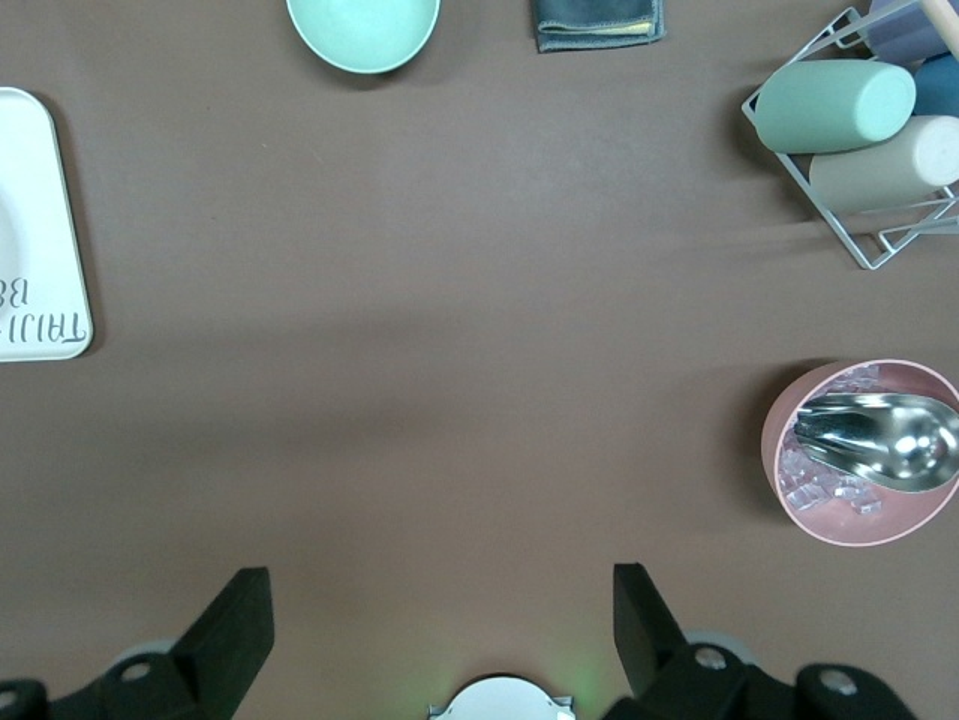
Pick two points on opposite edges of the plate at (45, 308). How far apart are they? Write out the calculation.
Real size ≈ 25.0 cm
Edge pixels: (46, 111), (46, 359)
Apparent size = 359 - 111 = 248 px
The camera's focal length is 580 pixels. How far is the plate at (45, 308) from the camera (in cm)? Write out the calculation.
Depth = focal length * real size / apparent size = 580 * 25.0 / 248 = 58.5 cm
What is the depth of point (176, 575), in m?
0.679
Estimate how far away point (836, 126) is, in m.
0.477
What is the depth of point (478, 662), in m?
0.717
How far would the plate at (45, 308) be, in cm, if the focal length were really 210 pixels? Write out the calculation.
Depth = focal length * real size / apparent size = 210 * 25.0 / 248 = 21.2 cm
